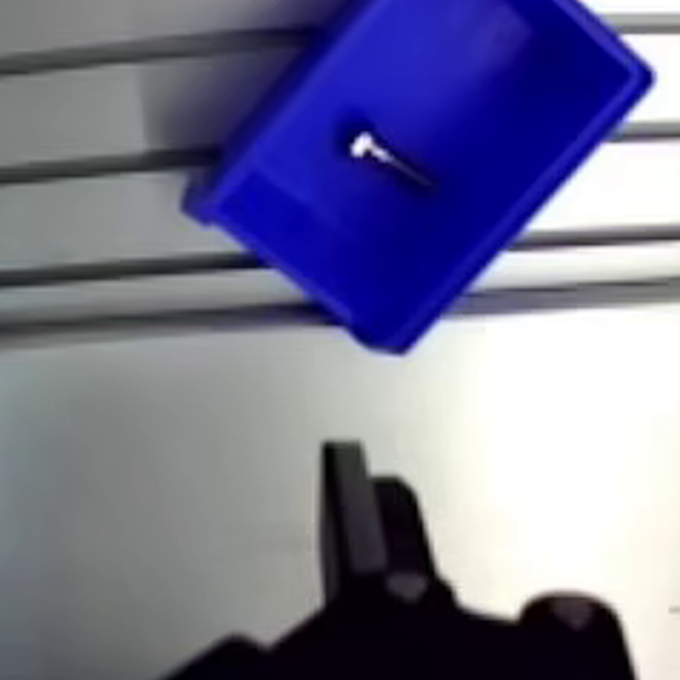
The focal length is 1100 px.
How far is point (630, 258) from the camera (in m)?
0.49
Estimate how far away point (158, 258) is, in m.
0.51
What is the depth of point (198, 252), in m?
0.50
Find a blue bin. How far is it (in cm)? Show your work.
Location: (467, 67)
Edge pixels: (318, 47), (524, 224)
Apparent size = sqrt((524 - 318)^2 + (224 - 47)^2) = 272 px
Real size ≈ 10.3 cm
Depth = focal length * real size / apparent size = 1100 * 10.3 / 272 = 41.7 cm
